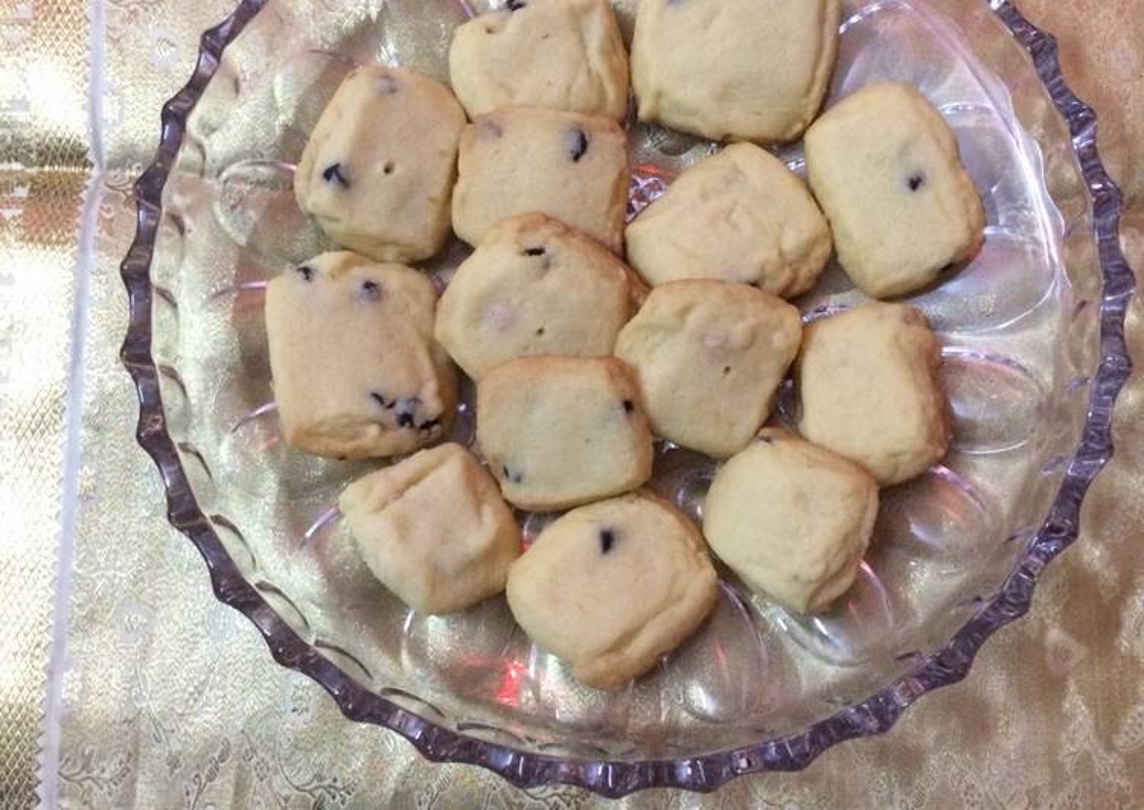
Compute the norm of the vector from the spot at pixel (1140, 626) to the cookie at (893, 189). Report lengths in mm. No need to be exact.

approximately 147 millimeters

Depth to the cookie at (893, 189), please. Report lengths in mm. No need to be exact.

approximately 461 millimeters

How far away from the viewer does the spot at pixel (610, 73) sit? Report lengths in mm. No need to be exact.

approximately 473 millimeters

